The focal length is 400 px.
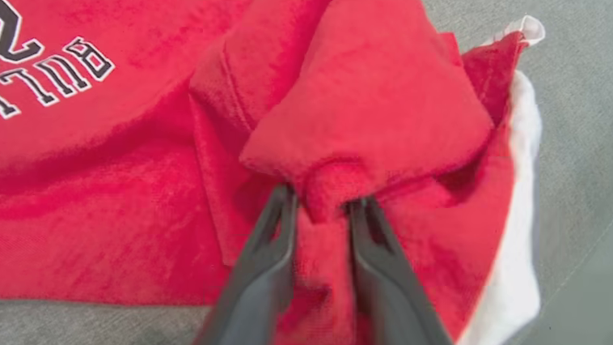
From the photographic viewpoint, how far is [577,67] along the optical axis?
27.6cm

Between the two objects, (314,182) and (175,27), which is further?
(175,27)

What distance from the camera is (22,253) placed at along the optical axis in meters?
0.12

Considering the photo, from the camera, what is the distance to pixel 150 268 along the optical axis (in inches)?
5.28

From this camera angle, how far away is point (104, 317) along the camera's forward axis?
0.429ft

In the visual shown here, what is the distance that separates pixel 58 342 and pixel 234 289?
92mm

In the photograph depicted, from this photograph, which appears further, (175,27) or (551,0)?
(551,0)

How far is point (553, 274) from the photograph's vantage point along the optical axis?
0.23 meters

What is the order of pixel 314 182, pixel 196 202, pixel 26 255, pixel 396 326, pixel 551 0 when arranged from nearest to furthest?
1. pixel 396 326
2. pixel 314 182
3. pixel 26 255
4. pixel 196 202
5. pixel 551 0

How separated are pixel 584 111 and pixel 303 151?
0.26 m

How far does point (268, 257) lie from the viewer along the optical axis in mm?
78

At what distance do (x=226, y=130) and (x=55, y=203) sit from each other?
60mm

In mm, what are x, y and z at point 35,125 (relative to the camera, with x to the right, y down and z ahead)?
(-88, -15, 127)

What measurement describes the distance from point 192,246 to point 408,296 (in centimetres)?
9.2

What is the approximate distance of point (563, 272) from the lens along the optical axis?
0.24 m

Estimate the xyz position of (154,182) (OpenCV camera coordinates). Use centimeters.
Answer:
(-5.4, 0.4, 14.1)

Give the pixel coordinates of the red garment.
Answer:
(354,91)

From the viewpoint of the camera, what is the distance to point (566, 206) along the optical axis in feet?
0.79
